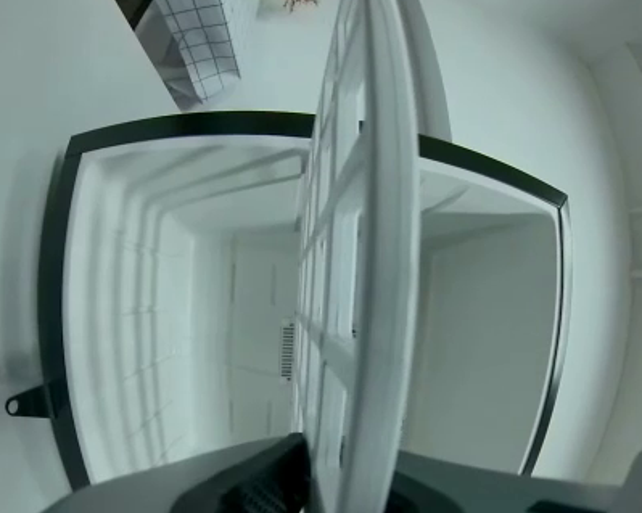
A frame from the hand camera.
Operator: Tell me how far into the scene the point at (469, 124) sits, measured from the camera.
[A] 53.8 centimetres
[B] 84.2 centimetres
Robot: B
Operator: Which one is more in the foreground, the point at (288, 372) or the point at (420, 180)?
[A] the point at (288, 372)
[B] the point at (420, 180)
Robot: B
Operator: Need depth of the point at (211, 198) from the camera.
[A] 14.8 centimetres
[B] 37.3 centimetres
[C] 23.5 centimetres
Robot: C
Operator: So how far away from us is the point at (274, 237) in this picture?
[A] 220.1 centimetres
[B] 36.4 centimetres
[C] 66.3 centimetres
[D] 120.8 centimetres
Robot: B
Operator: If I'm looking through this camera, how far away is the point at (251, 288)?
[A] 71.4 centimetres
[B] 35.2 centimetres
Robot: B
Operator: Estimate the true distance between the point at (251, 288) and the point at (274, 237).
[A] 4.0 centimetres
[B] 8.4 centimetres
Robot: B
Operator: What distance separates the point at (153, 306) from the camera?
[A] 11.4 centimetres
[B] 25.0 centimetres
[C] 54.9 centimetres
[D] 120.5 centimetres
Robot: B
